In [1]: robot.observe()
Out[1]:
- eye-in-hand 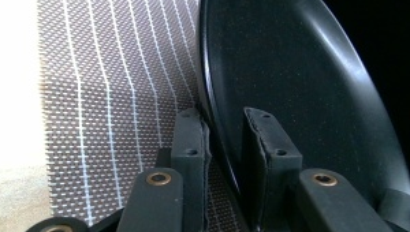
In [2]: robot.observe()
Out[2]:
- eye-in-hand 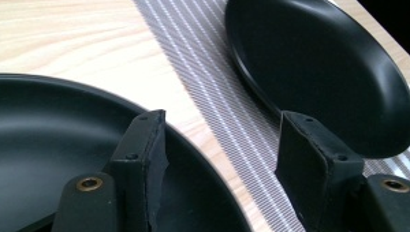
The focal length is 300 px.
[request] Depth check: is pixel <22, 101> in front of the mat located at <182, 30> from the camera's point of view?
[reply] Yep
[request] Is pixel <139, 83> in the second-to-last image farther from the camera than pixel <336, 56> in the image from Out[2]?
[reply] Nope
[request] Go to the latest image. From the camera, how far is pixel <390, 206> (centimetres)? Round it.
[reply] 6 centimeters
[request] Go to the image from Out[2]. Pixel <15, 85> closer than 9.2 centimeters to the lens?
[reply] Nope
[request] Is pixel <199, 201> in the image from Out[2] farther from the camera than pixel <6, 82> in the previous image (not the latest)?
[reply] Yep
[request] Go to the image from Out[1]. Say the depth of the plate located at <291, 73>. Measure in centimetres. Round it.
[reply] 20 centimeters
